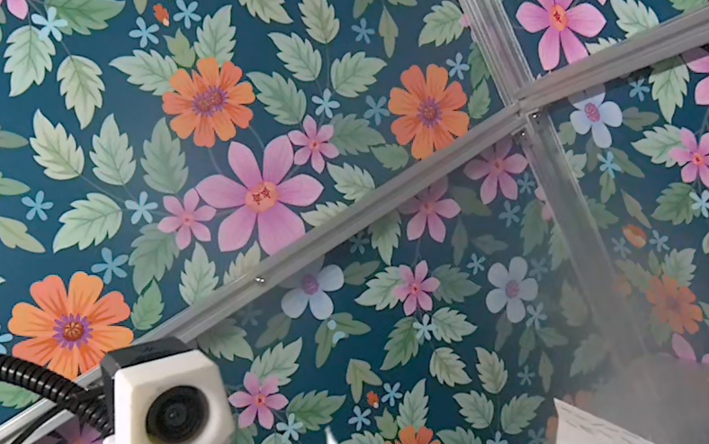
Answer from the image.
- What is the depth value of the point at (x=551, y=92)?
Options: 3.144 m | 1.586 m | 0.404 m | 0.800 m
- 0.800 m
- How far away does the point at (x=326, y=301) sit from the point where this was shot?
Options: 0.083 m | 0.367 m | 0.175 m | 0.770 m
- 0.770 m
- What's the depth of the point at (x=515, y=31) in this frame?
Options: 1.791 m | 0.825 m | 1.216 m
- 0.825 m
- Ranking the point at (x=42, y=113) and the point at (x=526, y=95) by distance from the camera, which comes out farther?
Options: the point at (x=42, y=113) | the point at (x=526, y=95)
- the point at (x=526, y=95)
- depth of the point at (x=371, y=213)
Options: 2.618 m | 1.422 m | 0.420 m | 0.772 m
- 0.772 m
